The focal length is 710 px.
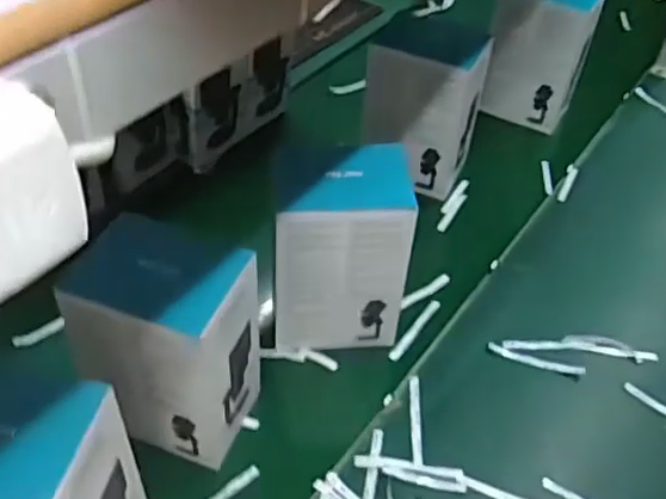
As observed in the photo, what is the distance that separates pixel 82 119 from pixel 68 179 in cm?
4.1

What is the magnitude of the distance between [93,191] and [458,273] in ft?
1.801

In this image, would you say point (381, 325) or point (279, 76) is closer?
point (381, 325)

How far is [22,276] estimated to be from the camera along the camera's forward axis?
0.693 ft

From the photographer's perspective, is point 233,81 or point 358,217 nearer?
point 358,217

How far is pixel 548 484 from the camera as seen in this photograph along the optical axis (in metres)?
0.766

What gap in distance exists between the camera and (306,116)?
125.1 cm

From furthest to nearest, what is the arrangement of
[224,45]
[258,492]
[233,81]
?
[233,81] → [258,492] → [224,45]

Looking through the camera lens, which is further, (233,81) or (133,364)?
(233,81)

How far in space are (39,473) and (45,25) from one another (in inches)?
15.71

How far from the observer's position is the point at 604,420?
0.835m

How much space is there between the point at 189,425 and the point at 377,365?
0.249 meters

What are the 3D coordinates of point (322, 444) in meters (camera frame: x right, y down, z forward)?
(-0.012, 0.228, 0.828)

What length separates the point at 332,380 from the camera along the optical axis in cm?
85.9

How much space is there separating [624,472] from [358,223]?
406mm

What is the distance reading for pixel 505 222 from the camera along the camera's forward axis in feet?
3.676

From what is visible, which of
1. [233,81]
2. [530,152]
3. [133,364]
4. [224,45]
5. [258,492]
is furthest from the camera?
[530,152]

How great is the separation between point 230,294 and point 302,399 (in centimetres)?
25.8

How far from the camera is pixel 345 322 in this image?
2.805 feet

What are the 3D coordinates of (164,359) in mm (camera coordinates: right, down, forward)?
(-157, 103, 658)

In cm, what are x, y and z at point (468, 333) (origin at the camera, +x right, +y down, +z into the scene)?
(18.4, 11.4, 95.8)

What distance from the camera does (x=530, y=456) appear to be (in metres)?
0.816

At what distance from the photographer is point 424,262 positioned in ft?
3.453
